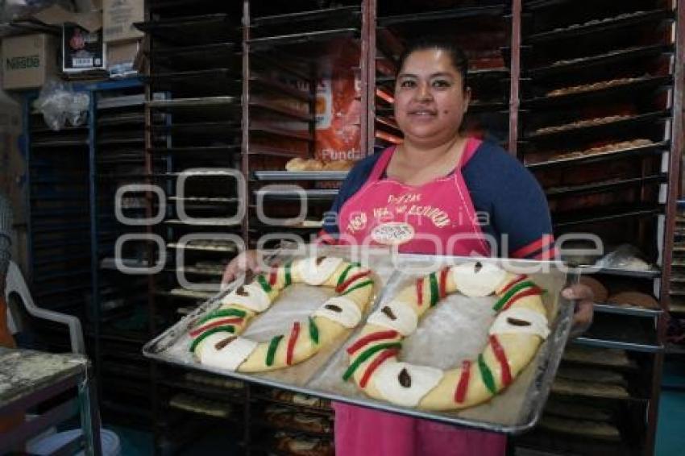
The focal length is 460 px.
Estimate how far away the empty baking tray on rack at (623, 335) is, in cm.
199.3
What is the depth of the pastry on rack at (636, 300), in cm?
196.5
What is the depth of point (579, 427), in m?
2.131
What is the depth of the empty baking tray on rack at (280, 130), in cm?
267.8
